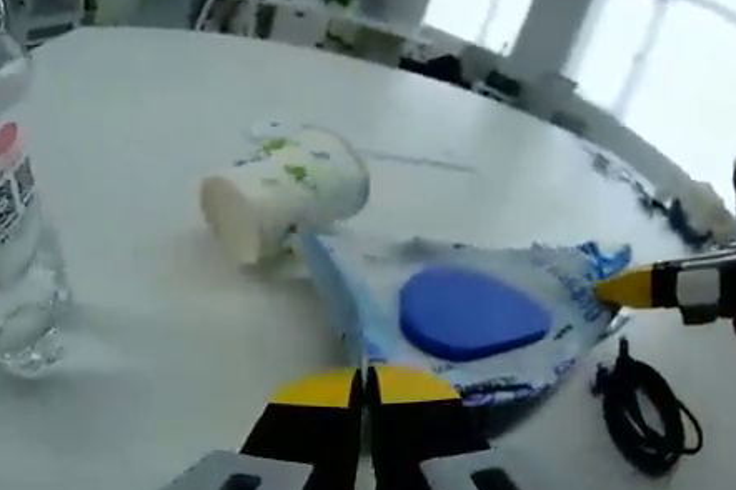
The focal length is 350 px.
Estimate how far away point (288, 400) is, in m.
0.09
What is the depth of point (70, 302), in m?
0.13
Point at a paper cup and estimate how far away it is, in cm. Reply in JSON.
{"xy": [303, 180], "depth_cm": 18.4}
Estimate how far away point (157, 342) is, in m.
0.14
